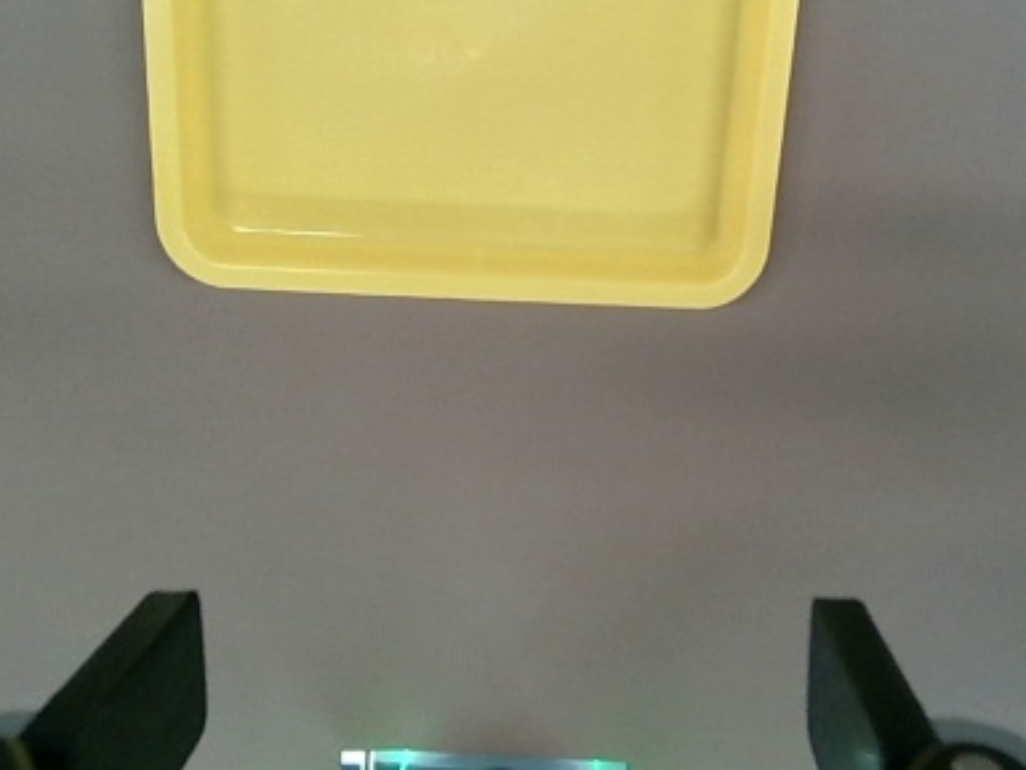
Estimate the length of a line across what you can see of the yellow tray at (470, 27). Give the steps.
Physical size ~ 33.1 cm
Edges: (146, 21), (789, 64)
Size in the image = sqrt((789 - 146)**2 + (64 - 21)**2) = 644 px
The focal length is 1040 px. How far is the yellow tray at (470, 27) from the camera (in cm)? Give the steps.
Depth = focal length * physical size / size in the image = 1040 * 33.1 / 644 = 53.5 cm
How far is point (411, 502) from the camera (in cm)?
63.9
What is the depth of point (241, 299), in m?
0.595
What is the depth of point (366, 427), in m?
0.623
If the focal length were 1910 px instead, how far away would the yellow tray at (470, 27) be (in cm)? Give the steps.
Depth = focal length * physical size / size in the image = 1910 * 33.1 / 644 = 98.2 cm
